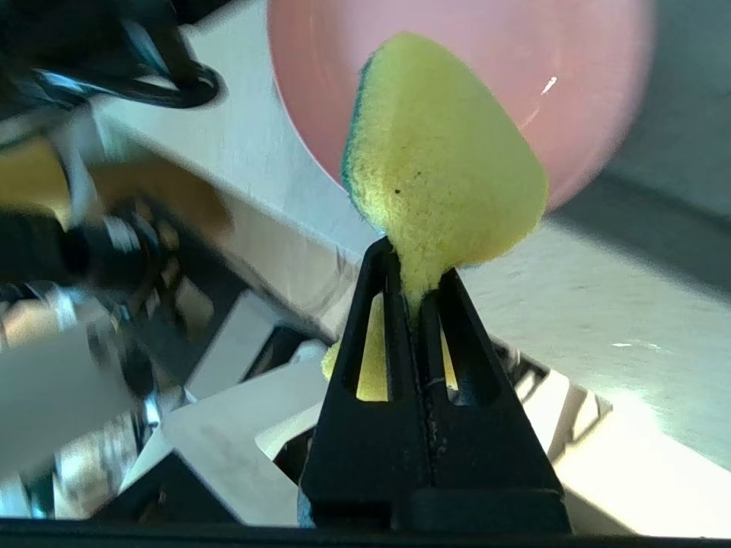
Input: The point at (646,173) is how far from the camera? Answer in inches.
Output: 18.0 in
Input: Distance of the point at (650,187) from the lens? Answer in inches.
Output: 18.0 in
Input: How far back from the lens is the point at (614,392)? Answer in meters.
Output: 0.336 m
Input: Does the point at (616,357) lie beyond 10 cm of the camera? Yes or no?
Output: yes
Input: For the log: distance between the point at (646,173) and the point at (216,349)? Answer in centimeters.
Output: 46.9 cm
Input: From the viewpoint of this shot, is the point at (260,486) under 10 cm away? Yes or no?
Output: no
